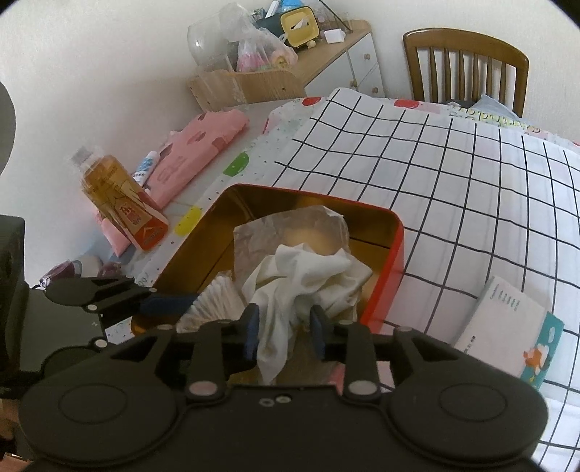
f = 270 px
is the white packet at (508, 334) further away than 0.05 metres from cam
Yes.
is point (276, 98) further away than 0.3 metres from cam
Yes.
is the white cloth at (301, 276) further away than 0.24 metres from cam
No.
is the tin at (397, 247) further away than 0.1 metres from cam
Yes.
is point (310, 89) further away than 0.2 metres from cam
Yes.
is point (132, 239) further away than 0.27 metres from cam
Yes.
